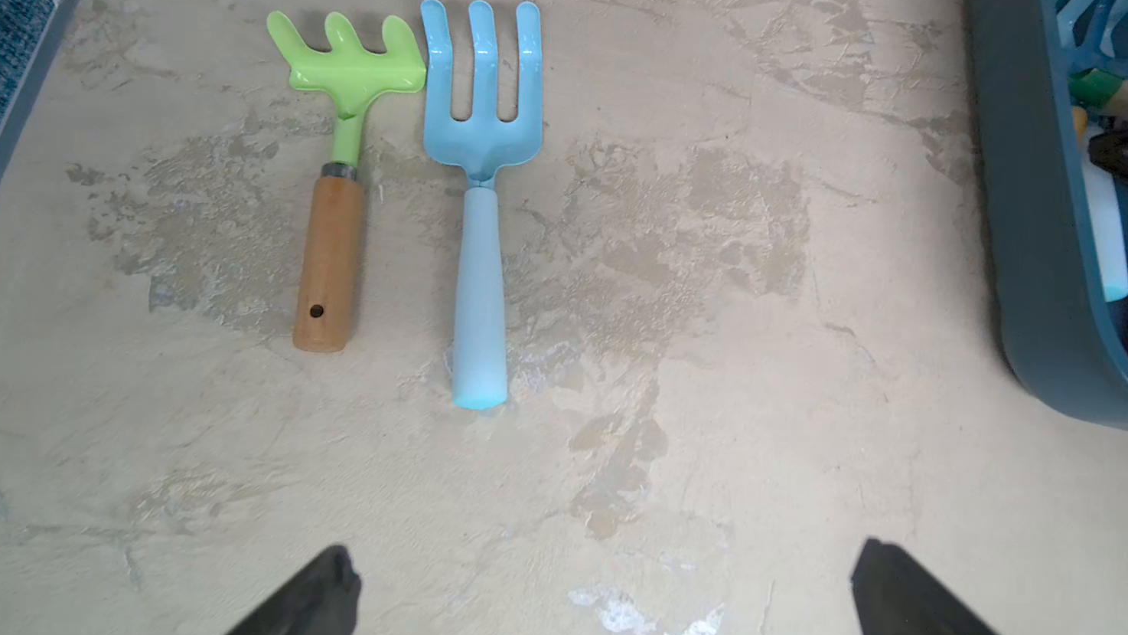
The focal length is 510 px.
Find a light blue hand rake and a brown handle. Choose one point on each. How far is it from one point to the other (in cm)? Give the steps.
Light blue hand rake: pixel (477, 143), depth ≈ 27.9 cm
Brown handle: pixel (334, 229), depth ≈ 25.1 cm
Offset across the image ≈ 7.7 cm
Depth offset = 27.9 - 25.1 = 2.8 cm
Distance = sqrt(offset across the image^2 + depth offset^2) = sqrt(7.7^2 + 2.8^2) = 8.2 cm
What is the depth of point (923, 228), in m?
0.31
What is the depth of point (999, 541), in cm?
26.2
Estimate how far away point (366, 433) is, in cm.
24.6
